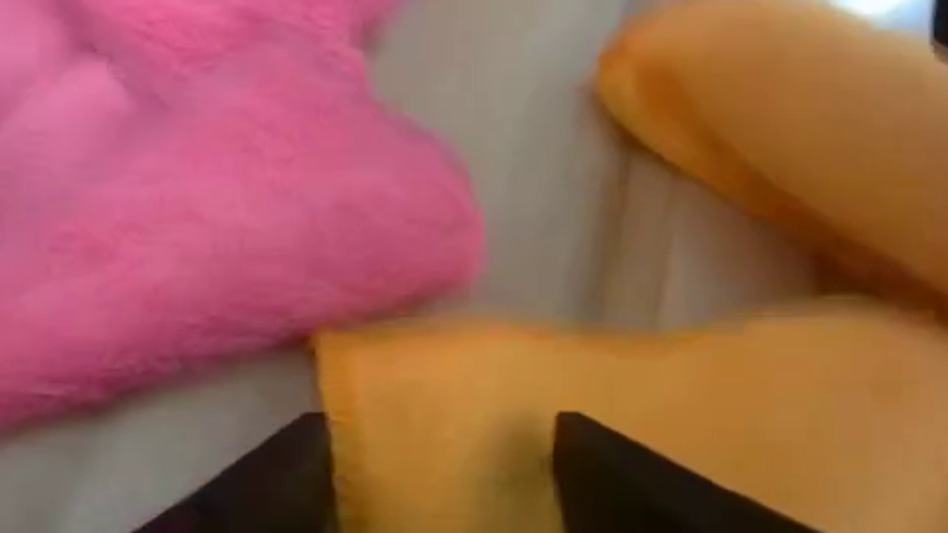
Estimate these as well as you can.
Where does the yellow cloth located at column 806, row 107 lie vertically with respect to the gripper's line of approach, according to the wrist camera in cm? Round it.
5 cm up
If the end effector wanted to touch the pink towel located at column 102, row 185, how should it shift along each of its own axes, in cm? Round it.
6 cm left / 4 cm up / 2 cm forward
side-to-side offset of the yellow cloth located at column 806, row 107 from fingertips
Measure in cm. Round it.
8 cm right
